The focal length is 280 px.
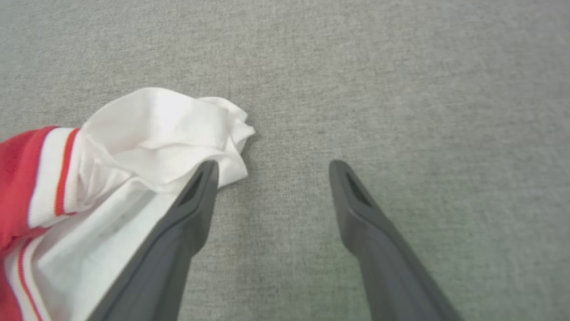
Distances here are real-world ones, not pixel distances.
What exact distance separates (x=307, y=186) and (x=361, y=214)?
0.04 meters

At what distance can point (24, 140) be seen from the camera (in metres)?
0.12

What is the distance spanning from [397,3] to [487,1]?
4.6 centimetres

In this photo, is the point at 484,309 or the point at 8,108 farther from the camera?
the point at 8,108

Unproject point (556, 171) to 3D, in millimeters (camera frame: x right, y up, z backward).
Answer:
(111, -4, -114)

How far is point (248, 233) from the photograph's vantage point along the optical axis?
0.397ft

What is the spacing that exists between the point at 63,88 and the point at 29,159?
0.07 m

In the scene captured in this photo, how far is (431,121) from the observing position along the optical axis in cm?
12.7

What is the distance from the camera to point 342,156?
0.13 meters

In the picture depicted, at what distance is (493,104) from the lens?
0.13 m

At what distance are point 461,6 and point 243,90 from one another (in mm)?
124

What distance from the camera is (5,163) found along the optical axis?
4.31 inches

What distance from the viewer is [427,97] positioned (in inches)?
5.17

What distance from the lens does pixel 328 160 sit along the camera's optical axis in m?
0.13

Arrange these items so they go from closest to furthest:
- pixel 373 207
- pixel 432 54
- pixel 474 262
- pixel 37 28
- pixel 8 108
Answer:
pixel 373 207 → pixel 474 262 → pixel 432 54 → pixel 8 108 → pixel 37 28

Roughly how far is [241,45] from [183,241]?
11.8 centimetres

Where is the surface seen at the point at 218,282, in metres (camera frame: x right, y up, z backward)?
(-0.028, -0.051, -0.117)

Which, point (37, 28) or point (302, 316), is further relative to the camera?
point (37, 28)

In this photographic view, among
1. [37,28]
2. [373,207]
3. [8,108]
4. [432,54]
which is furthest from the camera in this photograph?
[37,28]

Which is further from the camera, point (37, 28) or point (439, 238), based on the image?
point (37, 28)

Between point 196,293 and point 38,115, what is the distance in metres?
0.15

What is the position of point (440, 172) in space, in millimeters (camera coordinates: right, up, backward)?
(65, -5, -120)

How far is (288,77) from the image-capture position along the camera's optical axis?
5.64 inches
